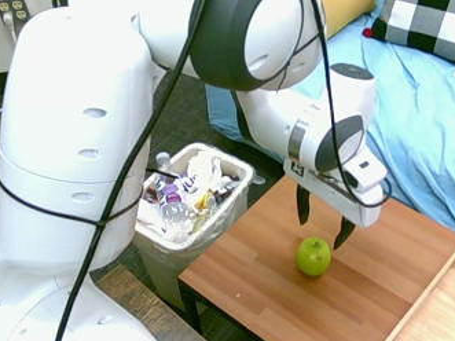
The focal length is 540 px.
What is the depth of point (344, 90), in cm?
79.3
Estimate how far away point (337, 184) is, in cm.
92.8
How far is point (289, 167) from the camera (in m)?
1.006
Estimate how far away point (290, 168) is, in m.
1.004
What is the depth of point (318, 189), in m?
0.967
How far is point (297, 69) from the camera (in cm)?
58.1
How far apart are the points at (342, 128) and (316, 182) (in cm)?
20.9
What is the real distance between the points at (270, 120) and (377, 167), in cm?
20.9
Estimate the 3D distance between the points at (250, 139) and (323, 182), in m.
0.178
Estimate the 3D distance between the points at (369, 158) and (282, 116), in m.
0.190
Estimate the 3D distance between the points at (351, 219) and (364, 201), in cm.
7.2
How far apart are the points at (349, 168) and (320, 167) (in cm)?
10.3
